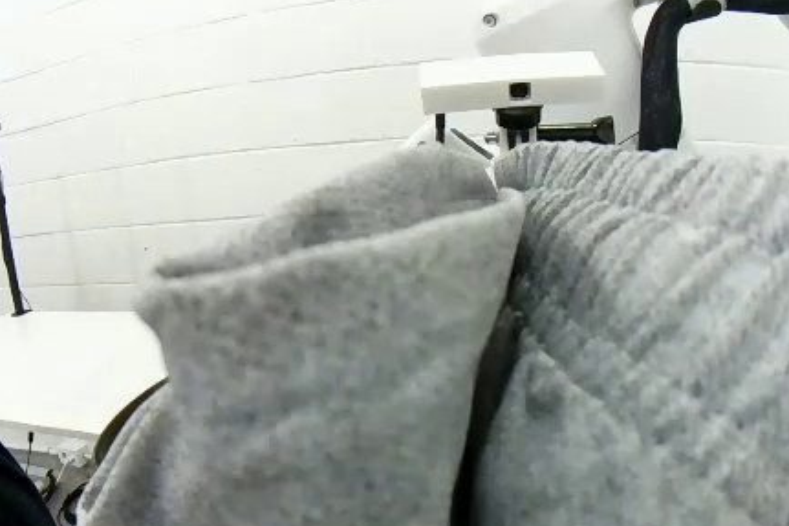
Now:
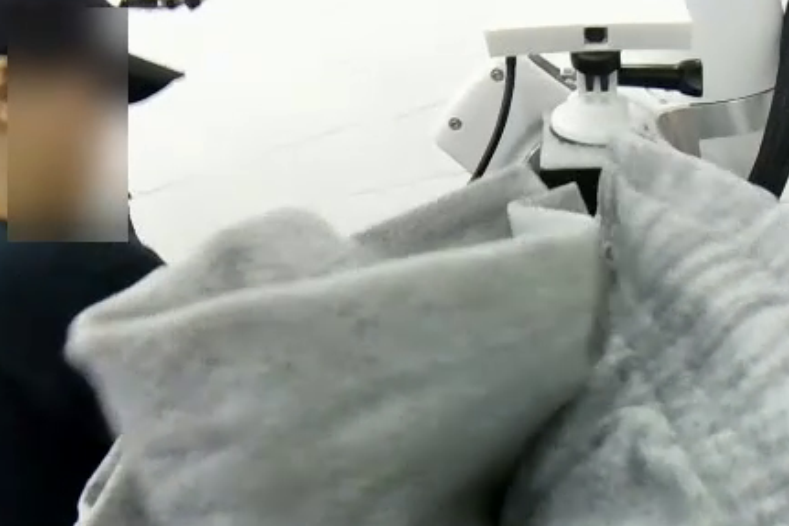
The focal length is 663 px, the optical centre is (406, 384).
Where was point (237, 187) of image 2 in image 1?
[100, 131]
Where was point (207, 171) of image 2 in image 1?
[77, 112]
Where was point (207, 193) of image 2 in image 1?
[74, 133]
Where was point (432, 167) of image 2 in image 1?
[282, 135]
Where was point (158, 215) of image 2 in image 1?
[27, 149]
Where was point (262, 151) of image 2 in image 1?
[129, 99]
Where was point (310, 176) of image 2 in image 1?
[168, 129]
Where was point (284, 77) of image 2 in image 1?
[161, 31]
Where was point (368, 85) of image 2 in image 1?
[236, 48]
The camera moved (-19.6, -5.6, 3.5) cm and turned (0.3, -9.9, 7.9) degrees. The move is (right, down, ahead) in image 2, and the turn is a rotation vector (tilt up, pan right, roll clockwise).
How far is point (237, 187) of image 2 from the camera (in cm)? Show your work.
Match in image 1: (100, 131)
Lens distortion: too large to triangulate
Depth by eye ≈ 181.4 cm
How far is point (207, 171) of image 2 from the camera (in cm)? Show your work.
Match in image 1: (77, 112)
Lens distortion: too large to triangulate
Depth by eye ≈ 181.8 cm
